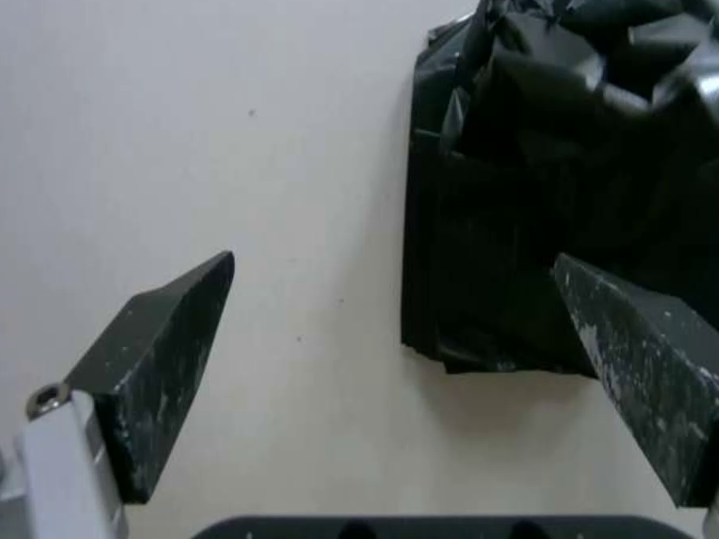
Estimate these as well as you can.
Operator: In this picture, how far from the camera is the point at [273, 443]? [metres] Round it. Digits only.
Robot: 0.61
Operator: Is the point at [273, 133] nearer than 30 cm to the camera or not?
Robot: No.
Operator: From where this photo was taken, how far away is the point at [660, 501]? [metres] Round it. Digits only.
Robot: 0.67
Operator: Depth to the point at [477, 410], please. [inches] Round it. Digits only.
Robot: 25
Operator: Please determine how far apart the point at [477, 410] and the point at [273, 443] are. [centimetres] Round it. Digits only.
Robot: 33
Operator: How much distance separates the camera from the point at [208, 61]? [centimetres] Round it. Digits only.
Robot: 51
